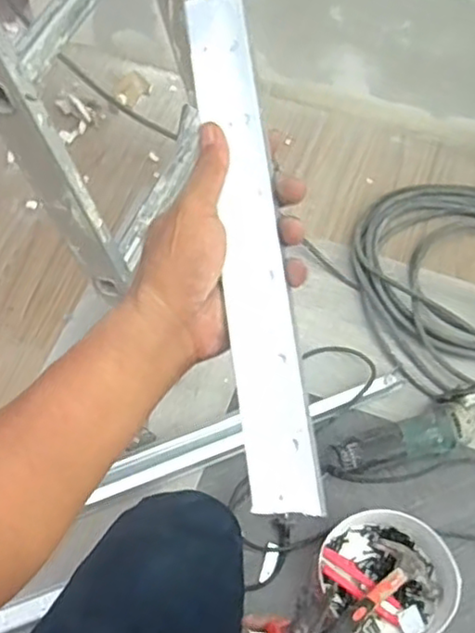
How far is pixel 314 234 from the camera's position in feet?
3.96

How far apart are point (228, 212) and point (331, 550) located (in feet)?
2.01

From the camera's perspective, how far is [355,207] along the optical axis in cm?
124.1

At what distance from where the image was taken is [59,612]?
626 millimetres

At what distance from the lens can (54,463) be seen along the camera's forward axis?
0.37m

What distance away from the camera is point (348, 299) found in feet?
3.73

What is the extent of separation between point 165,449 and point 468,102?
0.81 meters

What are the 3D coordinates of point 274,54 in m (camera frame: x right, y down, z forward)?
(0.062, -0.472, 1.301)

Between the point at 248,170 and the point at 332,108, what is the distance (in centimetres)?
100.0

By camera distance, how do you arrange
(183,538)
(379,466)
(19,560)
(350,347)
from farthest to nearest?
(350,347), (379,466), (183,538), (19,560)

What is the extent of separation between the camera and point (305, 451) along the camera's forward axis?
0.38 metres

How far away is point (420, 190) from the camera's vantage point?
1.26 meters

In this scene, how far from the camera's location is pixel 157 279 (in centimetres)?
38.5

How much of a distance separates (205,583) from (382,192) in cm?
81.5

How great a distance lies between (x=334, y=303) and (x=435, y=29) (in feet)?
1.56

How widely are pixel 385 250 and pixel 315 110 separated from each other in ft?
1.18

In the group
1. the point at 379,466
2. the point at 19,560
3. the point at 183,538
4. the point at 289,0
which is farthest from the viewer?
the point at 289,0

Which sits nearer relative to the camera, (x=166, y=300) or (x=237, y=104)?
(x=166, y=300)

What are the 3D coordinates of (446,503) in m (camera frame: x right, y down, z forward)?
(0.302, 0.273, 0.961)

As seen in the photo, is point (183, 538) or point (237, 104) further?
point (183, 538)

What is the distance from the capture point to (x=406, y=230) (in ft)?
4.02

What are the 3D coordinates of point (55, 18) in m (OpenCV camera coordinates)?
(-0.186, -0.297, 0.702)
